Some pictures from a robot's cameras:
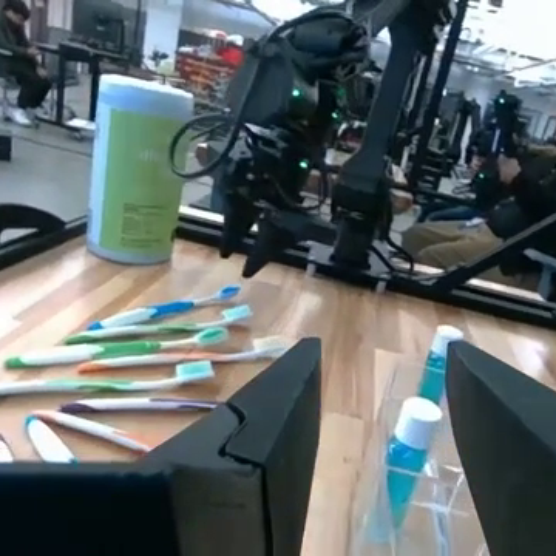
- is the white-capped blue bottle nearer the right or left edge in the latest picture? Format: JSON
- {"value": "right"}
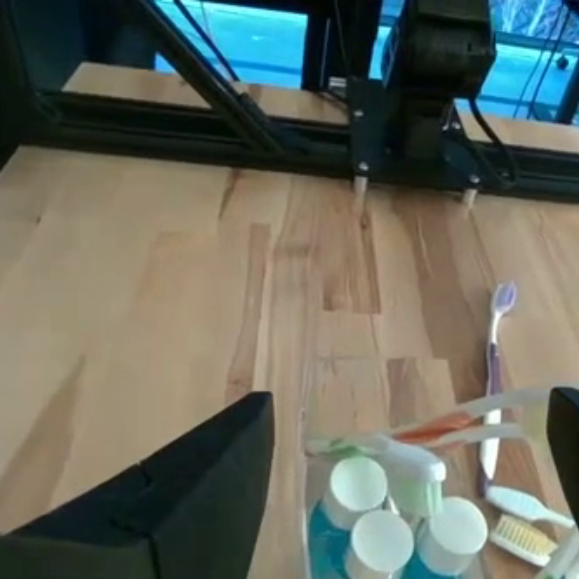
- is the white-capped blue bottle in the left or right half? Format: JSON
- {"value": "right"}
